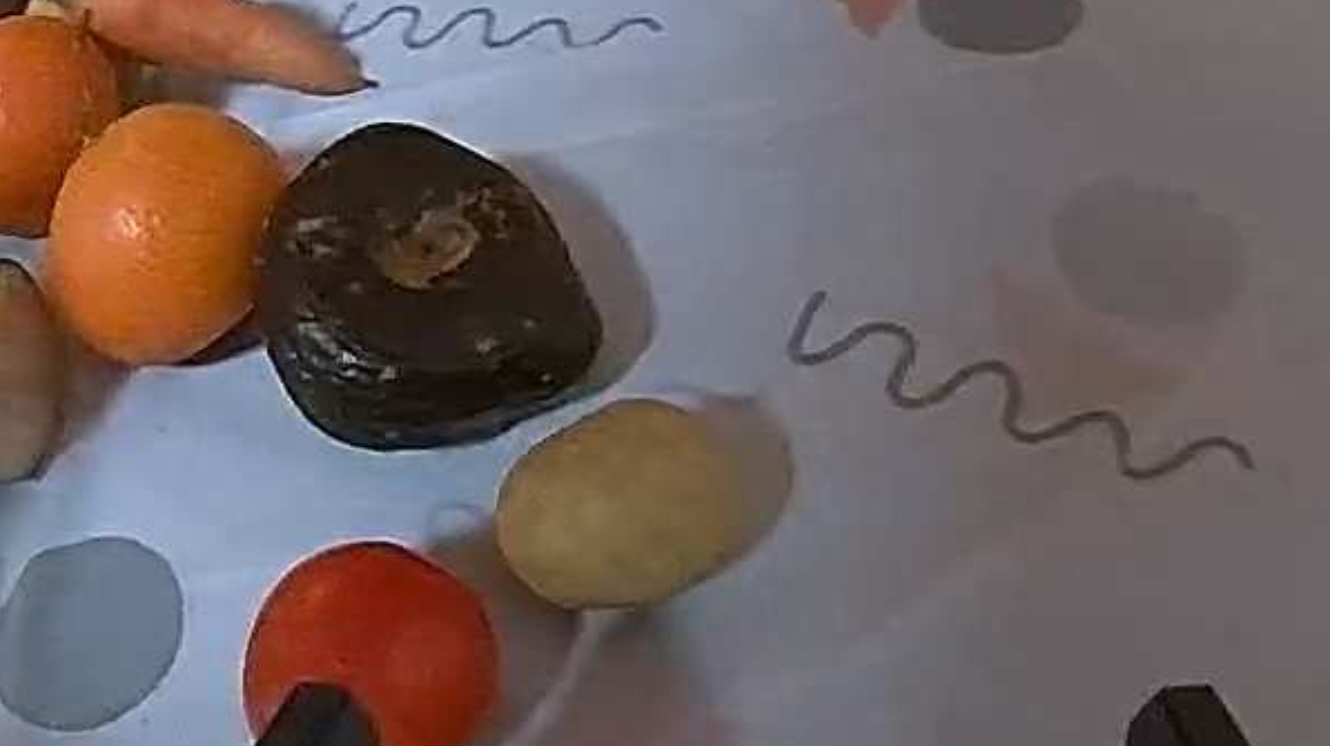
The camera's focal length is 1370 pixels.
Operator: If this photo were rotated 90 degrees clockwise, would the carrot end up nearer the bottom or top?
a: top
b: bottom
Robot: a
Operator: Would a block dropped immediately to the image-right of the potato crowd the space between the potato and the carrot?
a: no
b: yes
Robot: a
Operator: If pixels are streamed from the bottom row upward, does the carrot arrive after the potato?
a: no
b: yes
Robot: b
